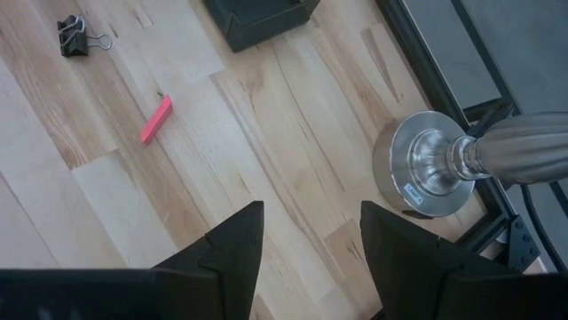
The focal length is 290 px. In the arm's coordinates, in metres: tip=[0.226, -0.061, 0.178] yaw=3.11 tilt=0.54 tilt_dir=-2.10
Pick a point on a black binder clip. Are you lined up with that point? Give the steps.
Black binder clip: pixel (74, 36)
Where the gripper would land: (241, 199)
Error right in the picture ≈ -0.159 m
Error up in the picture ≈ 0.146 m
Picture right, in the arm's axes = (cos(yaw), sin(yaw)) = (cos(3.11), sin(3.11)) = (-1.000, 0.032)
Picture up, in the arm's axes = (-sin(yaw), cos(yaw)) = (-0.032, -1.000)
Move = error right × picture right + error up × picture up = -0.159 × (-1.000, 0.032) + 0.146 × (-0.032, -1.000) = (0.154, -0.151) m
Target = tip + move = (0.226, -0.061) + (0.154, -0.151) = (0.380, -0.212) m
Length of the move = √(0.154² + (-0.151)²) = 0.216 m
Lined up (within 0.02 m)? 0.216 ≥ 0.02, so no
